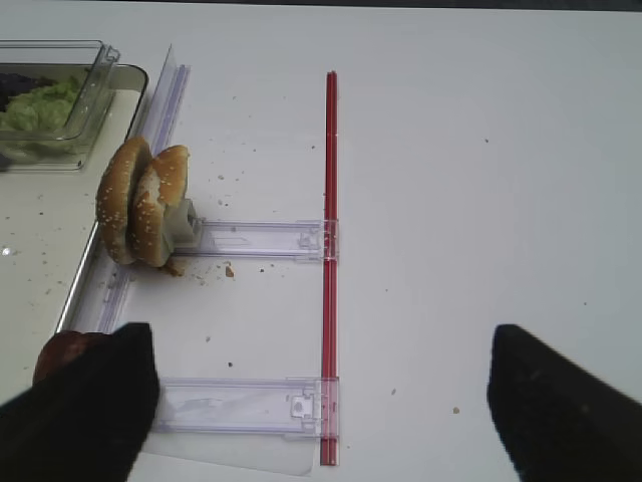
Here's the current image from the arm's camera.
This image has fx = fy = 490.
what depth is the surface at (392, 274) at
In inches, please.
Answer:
15.5 inches
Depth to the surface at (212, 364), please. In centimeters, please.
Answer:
34.6 centimeters
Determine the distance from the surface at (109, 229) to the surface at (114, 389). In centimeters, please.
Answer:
25.5 centimeters
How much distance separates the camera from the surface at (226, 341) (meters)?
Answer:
0.356 meters
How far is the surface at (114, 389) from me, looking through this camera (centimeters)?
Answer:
9.8 centimeters
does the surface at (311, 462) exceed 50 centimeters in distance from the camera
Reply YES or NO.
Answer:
NO
